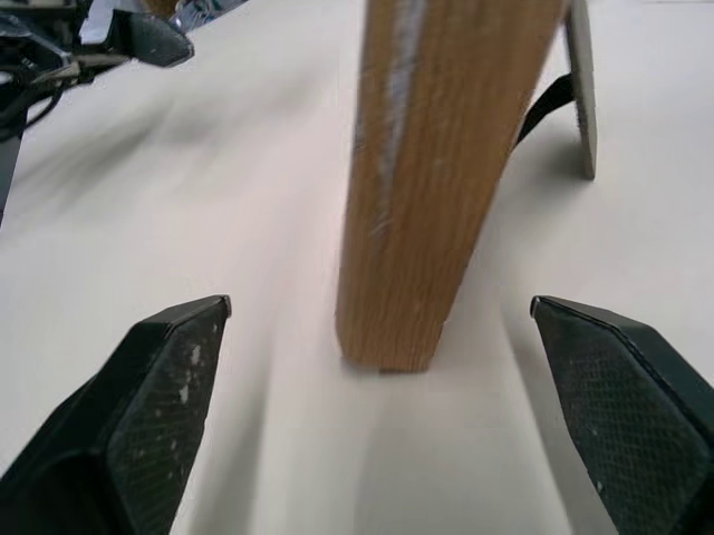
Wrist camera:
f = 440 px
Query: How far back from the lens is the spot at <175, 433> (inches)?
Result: I'd estimate 2.8 inches.
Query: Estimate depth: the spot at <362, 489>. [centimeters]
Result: Looks like 10.8 centimeters.
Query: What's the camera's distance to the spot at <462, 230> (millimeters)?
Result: Looks like 93 millimeters.
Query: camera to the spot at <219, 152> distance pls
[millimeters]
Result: Somewhere near 275 millimeters.
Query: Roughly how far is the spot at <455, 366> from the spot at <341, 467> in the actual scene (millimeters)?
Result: About 40 millimeters, straight-line.
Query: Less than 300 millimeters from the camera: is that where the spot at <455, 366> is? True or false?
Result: True.
